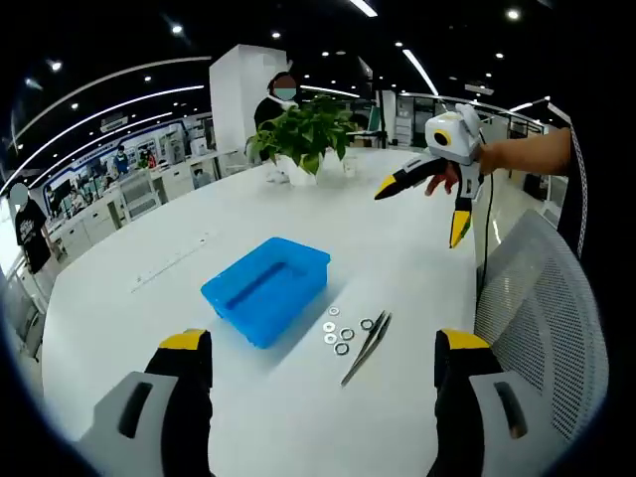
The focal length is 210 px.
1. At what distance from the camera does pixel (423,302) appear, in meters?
0.280 m
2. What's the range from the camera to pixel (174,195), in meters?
1.992 m
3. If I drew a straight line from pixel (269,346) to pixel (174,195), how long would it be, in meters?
2.514 m
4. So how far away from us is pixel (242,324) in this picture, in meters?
0.208 m
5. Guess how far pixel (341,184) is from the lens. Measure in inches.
30.7 in
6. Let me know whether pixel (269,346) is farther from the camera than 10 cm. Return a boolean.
True
